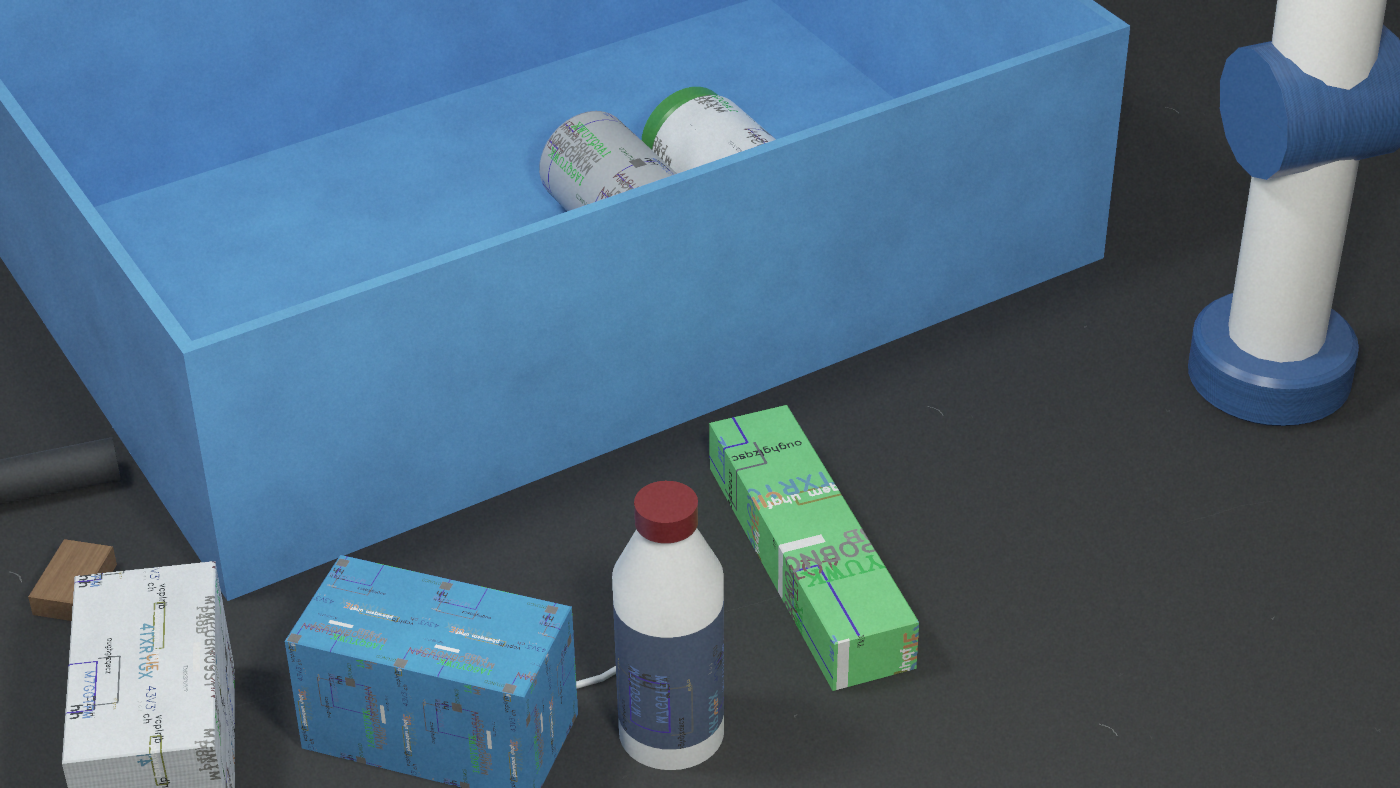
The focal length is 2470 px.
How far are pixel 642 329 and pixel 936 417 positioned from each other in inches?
7.44

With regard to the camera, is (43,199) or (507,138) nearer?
(43,199)

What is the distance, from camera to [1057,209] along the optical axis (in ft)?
5.006

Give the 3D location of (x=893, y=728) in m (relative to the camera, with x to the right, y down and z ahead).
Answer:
(0.099, 0.171, 1.260)

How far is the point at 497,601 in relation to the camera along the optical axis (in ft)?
4.014

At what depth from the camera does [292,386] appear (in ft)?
4.198

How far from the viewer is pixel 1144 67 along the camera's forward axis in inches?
69.08

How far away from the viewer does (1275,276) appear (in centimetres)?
140.0

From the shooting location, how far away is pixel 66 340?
1.488 meters

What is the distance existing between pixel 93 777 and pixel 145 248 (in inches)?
20.45

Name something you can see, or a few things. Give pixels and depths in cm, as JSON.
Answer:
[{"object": "block", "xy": [62, 573], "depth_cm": 133.4}]

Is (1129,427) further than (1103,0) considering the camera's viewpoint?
No

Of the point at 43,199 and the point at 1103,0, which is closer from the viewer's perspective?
the point at 43,199

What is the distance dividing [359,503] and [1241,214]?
626mm

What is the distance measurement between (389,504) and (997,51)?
0.511m

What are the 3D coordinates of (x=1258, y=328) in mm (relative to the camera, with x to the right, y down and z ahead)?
(323, -38, 1427)

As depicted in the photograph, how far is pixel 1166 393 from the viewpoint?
1.469 m

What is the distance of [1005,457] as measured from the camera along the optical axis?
1.425m
